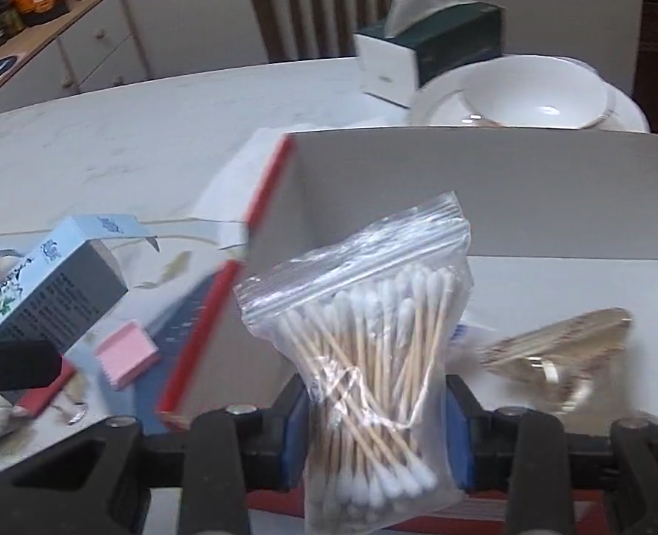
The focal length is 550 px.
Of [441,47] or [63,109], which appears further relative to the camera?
[63,109]

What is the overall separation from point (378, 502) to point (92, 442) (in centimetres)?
7.0

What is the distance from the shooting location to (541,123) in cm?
39.8

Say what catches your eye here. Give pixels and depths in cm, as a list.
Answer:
- cotton-swab bag [368, 343]: 14.3 cm
- table [94, 149]: 62.3 cm

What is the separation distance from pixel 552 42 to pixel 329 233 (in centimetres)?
107.9

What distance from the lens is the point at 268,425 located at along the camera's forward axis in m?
0.11

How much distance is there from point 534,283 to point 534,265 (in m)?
0.02

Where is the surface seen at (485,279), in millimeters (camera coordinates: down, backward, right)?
(8, -373, 108)

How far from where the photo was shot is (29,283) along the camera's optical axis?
0.602 ft

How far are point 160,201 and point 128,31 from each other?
3.356ft

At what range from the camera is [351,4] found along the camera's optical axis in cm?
119.5

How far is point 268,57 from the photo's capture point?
131.3 cm

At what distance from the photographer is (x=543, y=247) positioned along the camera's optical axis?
1.207 ft

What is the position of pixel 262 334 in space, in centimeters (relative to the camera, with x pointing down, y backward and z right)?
(1.9, -15.8, -1.9)

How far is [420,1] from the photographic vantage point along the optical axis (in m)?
0.51

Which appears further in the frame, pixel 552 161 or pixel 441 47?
pixel 441 47

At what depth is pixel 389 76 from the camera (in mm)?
536
